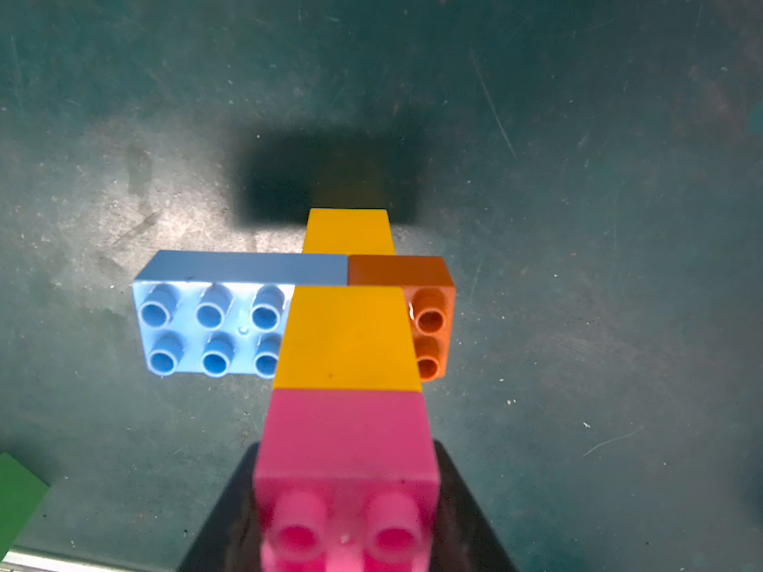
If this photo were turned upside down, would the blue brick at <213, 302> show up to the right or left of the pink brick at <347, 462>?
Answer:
Right.
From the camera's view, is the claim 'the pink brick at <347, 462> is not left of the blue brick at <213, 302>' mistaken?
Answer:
No.
